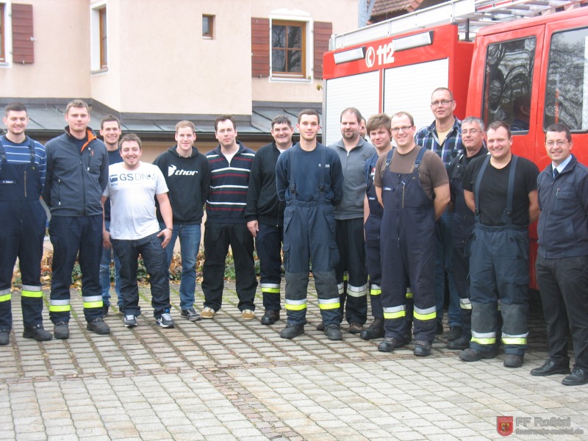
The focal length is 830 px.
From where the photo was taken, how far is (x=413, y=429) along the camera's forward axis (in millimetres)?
4941

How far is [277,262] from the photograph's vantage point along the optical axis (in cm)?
800

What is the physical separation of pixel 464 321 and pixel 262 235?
2079 mm

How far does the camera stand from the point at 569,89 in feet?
21.0

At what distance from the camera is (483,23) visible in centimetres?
793

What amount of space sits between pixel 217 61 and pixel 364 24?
6.43 m

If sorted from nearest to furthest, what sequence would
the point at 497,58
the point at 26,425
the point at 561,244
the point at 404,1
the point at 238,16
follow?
the point at 26,425, the point at 561,244, the point at 497,58, the point at 238,16, the point at 404,1

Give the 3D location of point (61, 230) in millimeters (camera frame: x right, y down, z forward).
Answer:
(-2023, 86, 7258)

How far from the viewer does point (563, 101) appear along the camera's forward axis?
6.47 m

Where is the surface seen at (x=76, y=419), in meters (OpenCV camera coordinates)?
(-1.33, 1.22, 5.13)

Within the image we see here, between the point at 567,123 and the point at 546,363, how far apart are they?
1840 millimetres

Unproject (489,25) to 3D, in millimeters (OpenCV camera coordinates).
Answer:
(1851, -1851, 7918)

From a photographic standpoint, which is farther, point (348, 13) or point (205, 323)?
point (348, 13)

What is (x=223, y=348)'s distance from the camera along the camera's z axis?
7.06 meters

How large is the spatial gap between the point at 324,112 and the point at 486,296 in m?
4.34

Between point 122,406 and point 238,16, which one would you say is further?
point 238,16

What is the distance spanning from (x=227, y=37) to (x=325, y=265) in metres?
11.5

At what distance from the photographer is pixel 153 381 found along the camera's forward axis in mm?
5996

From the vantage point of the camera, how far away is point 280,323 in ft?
26.5

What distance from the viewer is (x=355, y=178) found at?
7.57 m

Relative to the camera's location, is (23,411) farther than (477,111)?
No

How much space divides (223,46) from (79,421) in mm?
13632

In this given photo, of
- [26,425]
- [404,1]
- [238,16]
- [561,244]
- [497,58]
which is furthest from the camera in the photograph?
[404,1]
